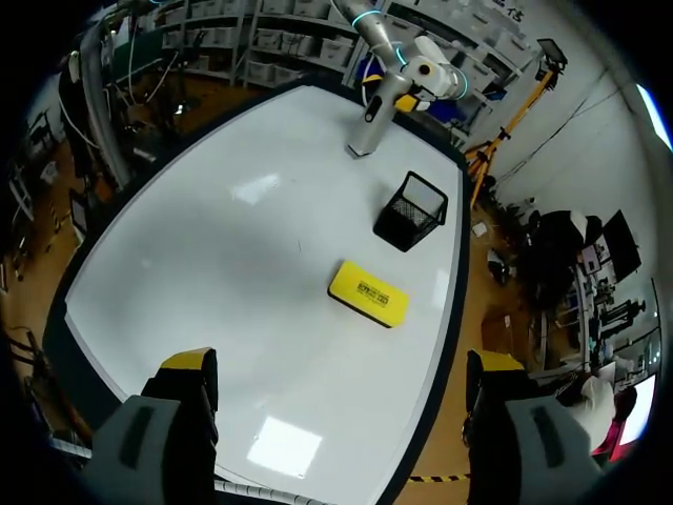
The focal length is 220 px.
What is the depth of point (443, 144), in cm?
64.8
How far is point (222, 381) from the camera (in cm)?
20.6
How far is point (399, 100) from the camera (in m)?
0.278
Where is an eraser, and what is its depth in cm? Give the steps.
Location: (368, 294)
Endpoints: (333, 274), (405, 316)
Apparent span = sqrt((405 - 333)**2 + (316 - 274)**2) = 83 px
Real span ~ 11.4 cm
Distance = focal length * real span / apparent span = 220 * 11.4 / 83 = 30.2 cm
